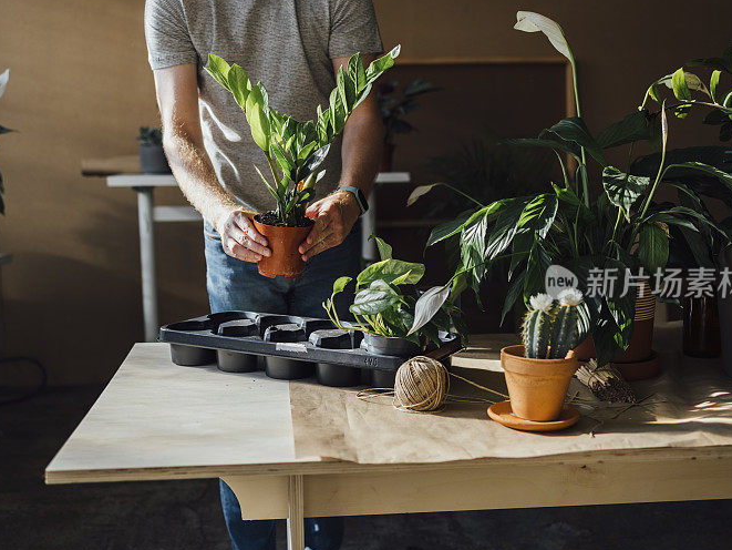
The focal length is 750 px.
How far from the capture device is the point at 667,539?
91.3 inches

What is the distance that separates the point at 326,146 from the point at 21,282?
3.20m

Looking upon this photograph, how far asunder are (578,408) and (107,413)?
0.76 metres

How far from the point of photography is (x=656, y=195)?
1.38 meters

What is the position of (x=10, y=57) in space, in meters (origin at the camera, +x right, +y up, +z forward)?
(-1.80, 1.10, 3.78)

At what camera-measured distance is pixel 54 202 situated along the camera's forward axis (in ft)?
12.9

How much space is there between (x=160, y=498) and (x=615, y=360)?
176cm

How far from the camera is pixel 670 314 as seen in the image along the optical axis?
208 centimetres

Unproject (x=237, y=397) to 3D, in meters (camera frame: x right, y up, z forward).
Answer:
(-0.22, -0.21, 1.27)

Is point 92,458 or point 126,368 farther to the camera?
point 126,368

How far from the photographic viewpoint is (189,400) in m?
1.26

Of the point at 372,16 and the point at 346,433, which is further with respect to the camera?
the point at 372,16

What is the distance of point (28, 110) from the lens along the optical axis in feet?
12.6

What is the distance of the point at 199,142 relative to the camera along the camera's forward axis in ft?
5.76

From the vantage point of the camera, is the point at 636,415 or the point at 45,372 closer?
the point at 636,415

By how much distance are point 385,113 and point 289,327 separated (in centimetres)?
238

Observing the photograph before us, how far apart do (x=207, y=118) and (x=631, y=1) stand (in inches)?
124

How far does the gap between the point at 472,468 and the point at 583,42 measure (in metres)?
3.57

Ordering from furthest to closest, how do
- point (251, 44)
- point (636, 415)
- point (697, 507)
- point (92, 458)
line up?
point (697, 507)
point (251, 44)
point (636, 415)
point (92, 458)

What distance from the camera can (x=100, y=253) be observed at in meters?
4.00

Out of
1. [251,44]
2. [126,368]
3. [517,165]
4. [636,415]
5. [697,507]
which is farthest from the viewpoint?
[517,165]

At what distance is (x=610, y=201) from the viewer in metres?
1.30

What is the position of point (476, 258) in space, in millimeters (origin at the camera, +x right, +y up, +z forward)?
(185, 27, 1267)
